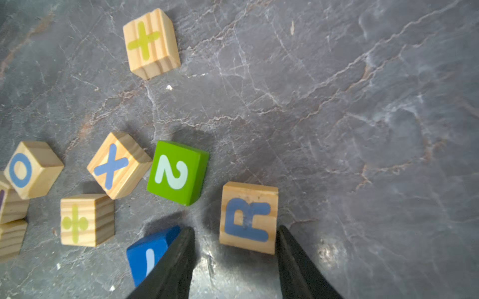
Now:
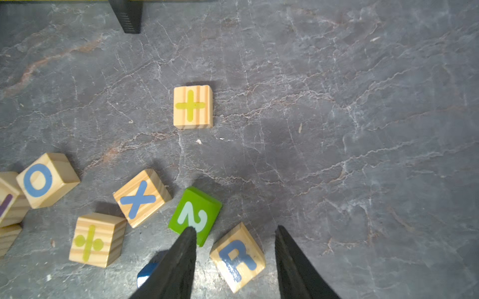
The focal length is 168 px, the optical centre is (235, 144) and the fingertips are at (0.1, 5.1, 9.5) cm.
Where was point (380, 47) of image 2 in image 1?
out of view
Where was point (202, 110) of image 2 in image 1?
[157, 40]
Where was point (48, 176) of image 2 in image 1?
[27, 164]
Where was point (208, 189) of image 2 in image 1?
[190, 140]
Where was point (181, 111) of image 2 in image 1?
[135, 51]
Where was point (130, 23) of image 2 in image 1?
out of view
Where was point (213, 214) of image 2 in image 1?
[195, 164]
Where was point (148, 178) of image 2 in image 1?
[116, 140]
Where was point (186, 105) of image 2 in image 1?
[139, 42]
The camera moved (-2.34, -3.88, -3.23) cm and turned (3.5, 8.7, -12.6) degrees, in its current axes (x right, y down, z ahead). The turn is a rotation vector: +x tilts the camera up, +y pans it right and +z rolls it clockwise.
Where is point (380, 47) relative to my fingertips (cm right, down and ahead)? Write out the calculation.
Same point in image 1: out of view, so can't triangulate
Depth: about 14.7 cm
Right of the camera: about 12.7 cm
Down from the camera: about -8.0 cm
From the fingertips = (right, down, depth) - fingertips = (12.7, -8.0, 14.7) - (0.1, 5.1, 9.5) = (12.6, -13.1, 5.2) cm
Between the fingers? no
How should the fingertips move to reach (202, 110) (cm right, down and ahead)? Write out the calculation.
Same point in image 1: (157, 40)
Lens distortion: small
Corrected for the turn = (157, 40) rotated by (-3.5, -8.7, 12.6) degrees = (153, 29)
Shift in y = 29 - 110 = -81 px
Pixels from centre = 29 - 144 = -115 px
Depth = (focal length * move down - pixels from centre * move ahead) / shift = (168 * (-3.88) - (-115) * (-3.23)) / (-81) = (-651.84 - 371.45) / (-81) = -1023.29 / (-81) = 12.6 cm
Right of the camera: about -2.5 cm
Down from the camera: about -2.4 cm
From the fingertips = (right, down, depth) - fingertips = (-2.5, -2.4, 12.6) - (0.1, 5.1, 9.5) = (-2.6, -7.5, 3.1) cm
Between the fingers? no
